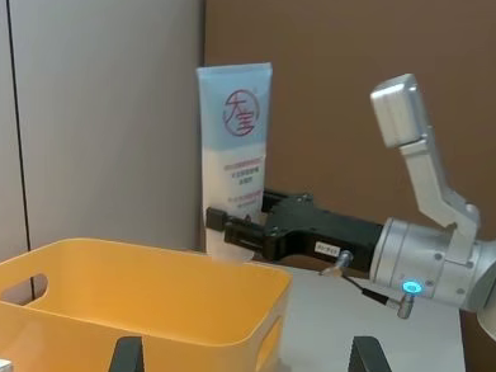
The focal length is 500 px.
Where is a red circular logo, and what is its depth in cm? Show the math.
Pixel: (241, 107)
Endpoints: (241, 89), (241, 135)
Apparent size = 135 - 89 = 46 px
Actual size: about 3.7 cm
Distance from the camera = focal length * actual size / apparent size = 500 * 3.7 / 46 = 40.2 cm
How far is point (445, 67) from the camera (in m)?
0.731
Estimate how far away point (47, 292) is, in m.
0.601
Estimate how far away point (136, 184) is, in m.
0.781
